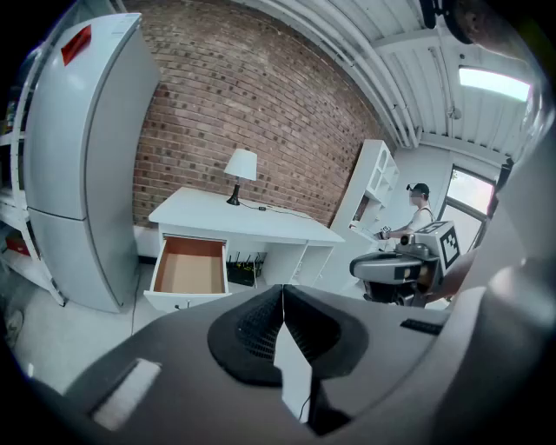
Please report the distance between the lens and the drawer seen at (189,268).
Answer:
55.8 centimeters
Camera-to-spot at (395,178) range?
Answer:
175.6 centimeters
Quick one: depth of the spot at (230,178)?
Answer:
101.6 centimeters
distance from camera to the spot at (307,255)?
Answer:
125.9 centimeters
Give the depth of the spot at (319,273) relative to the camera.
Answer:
113.3 centimeters
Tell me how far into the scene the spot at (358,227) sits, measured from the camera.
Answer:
165.5 centimeters
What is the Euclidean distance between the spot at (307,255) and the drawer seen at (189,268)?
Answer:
100.8 centimeters
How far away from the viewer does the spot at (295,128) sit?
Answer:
106.5 centimeters
